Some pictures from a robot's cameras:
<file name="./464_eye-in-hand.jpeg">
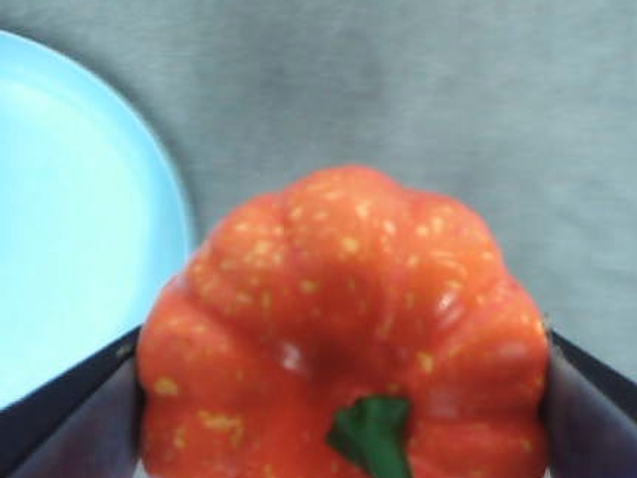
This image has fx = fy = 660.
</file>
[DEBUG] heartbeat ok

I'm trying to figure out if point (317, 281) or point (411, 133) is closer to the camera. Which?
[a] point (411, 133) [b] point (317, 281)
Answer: b
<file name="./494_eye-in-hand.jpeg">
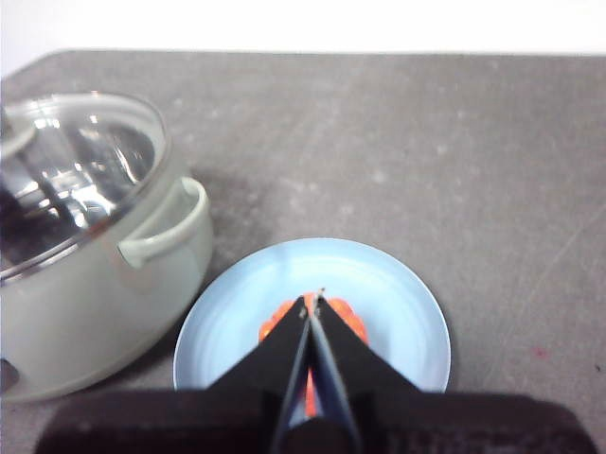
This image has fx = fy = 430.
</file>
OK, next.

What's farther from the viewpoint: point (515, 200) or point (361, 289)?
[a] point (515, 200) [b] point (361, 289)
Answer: a
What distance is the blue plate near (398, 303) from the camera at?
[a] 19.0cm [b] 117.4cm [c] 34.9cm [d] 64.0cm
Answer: c
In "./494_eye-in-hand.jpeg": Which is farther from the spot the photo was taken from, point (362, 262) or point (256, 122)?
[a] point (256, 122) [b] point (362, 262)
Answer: a
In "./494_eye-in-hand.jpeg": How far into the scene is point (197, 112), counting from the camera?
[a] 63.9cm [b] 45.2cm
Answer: a
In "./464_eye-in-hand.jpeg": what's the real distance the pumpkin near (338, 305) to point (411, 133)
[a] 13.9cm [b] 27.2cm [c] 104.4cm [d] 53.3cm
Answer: b
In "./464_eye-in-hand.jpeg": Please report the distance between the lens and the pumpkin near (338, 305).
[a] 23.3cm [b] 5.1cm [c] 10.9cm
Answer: c
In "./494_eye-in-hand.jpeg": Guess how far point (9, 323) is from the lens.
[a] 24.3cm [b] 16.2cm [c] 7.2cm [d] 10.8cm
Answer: a
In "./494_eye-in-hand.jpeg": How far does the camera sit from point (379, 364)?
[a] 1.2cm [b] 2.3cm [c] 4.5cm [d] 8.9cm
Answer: d
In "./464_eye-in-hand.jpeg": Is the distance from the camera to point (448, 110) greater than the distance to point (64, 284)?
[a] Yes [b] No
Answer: a
